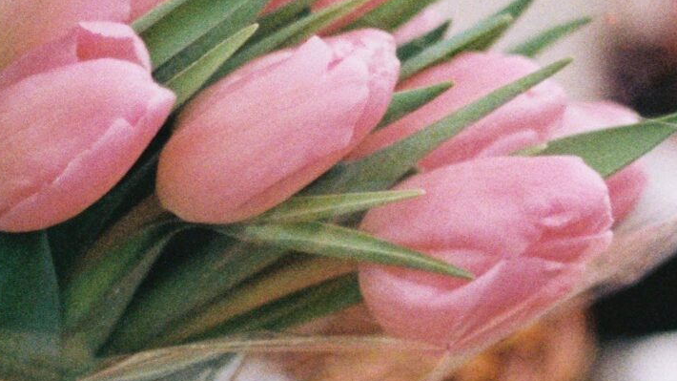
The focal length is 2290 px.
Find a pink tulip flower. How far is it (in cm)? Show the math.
Pixel: (491, 243)
Edge pixels: (369, 309), (604, 184)
Apparent span = sqrt((604 - 369)**2 + (309 - 184)**2) = 266 px
Real span ~ 5.5 cm
Depth = focal length * real span / apparent span = 2290 * 5.5 / 266 = 47.3 cm
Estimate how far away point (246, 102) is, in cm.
46.1
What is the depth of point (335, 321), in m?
0.508
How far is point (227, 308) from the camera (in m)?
0.501
